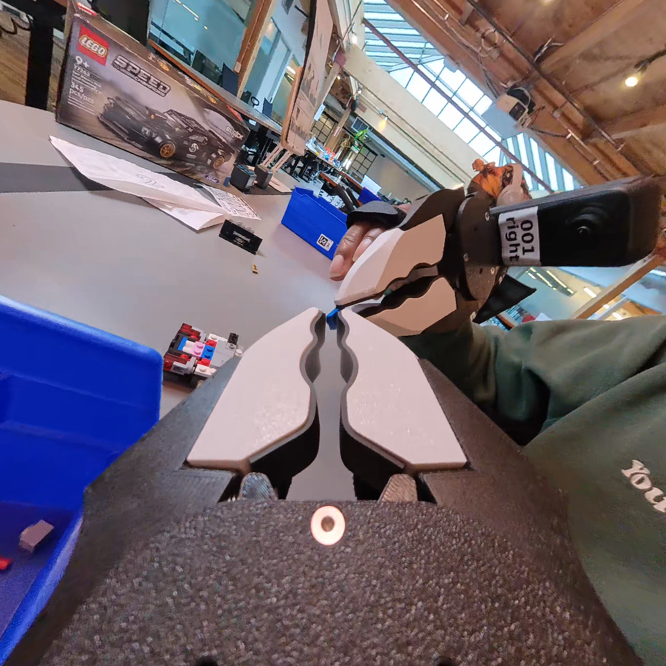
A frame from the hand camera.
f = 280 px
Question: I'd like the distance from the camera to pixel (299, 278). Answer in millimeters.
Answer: 517 millimetres.

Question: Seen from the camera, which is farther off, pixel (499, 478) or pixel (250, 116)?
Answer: Pixel (250, 116).

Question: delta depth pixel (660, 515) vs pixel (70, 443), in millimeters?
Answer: 78 millimetres.

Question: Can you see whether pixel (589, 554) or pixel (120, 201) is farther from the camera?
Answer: Pixel (120, 201).

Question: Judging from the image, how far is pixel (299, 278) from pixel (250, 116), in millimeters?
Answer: 3353 millimetres.

